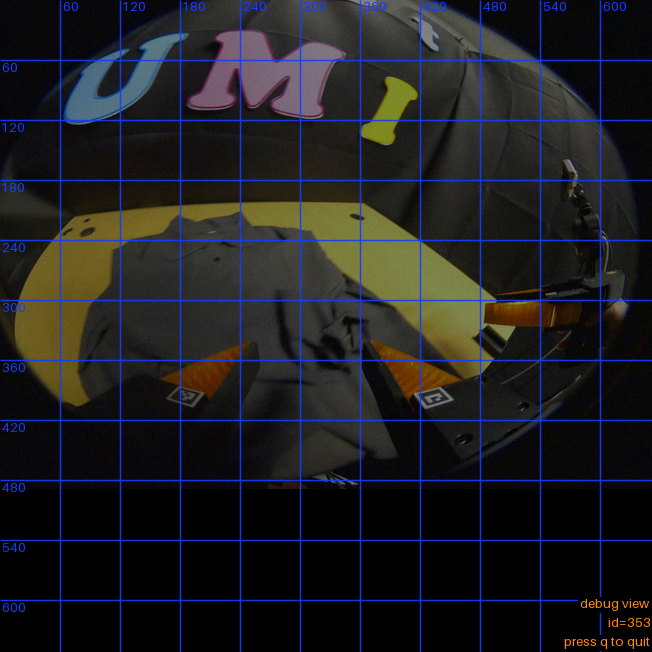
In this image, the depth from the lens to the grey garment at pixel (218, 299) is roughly 0.287 m.
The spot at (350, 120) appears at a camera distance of 0.570 m.
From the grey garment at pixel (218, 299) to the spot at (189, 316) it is 0.056 m.
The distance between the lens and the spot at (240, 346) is 0.114 m.
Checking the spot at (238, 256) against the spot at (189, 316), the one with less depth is the spot at (189, 316).
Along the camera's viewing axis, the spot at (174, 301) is 0.255 m out.
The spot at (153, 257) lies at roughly 0.328 m from the camera.
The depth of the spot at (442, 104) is 0.619 m.
